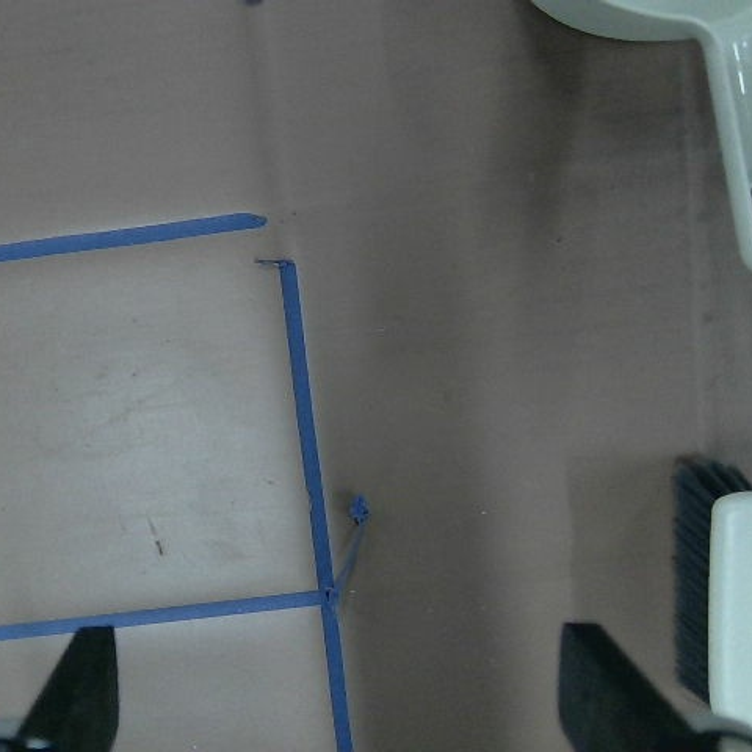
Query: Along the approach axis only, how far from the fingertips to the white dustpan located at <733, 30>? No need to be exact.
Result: ~22 centimetres
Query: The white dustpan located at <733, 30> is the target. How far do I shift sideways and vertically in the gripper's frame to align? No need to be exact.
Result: 20 centimetres right, 20 centimetres up
